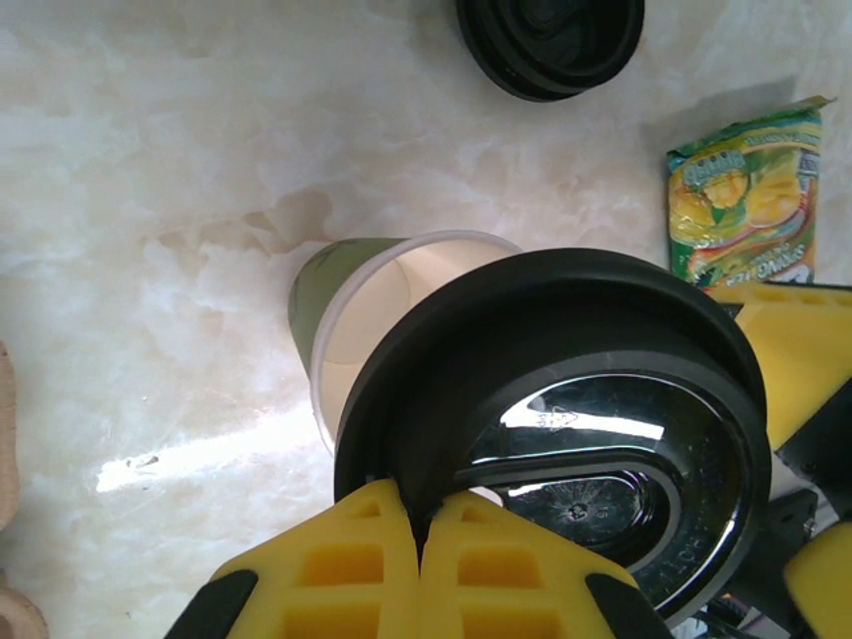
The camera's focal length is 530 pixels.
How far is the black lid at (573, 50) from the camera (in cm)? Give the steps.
Physical span ≈ 7.8 cm
Edges: (471, 50), (634, 50)
Apparent span = 634 − 471 = 163 px
Distance from the camera = focal length × physical span ÷ apparent span = 530 × 7.8 ÷ 163 = 25.4 cm
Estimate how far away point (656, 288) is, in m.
0.090
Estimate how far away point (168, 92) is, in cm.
20.8
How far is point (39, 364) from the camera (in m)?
0.212
